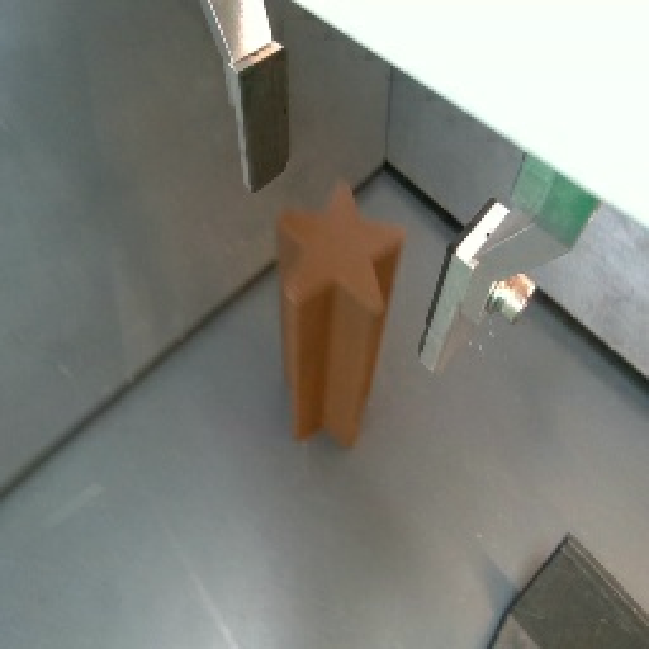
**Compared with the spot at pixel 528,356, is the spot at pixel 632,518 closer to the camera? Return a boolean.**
true

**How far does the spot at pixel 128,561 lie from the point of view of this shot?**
Around 198 mm.

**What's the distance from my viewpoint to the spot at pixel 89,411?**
It's 223 mm away.

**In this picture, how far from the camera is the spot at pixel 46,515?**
Depth: 206 mm.

